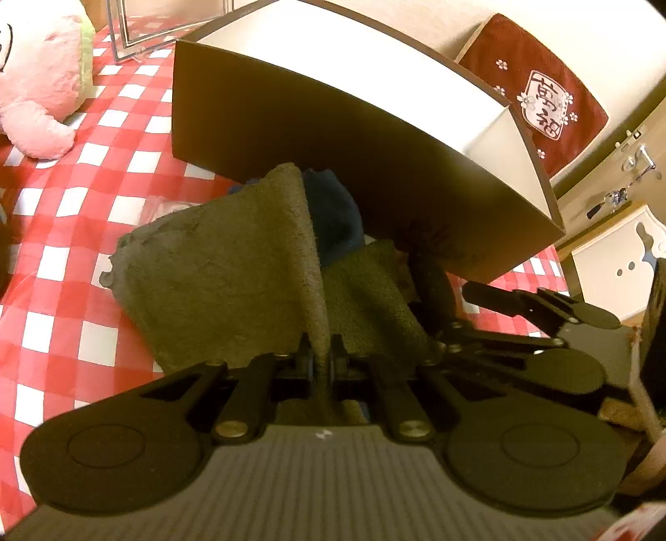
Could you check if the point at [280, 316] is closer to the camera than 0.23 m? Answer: yes
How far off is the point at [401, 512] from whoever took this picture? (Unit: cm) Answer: Depth: 3.6 cm.
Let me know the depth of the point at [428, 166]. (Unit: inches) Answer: About 7.8 in from the camera.
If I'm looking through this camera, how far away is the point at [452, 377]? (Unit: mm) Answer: Close to 84 mm.
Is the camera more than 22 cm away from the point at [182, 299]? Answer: no
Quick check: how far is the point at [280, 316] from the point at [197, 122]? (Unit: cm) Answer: About 16.3 cm apart.
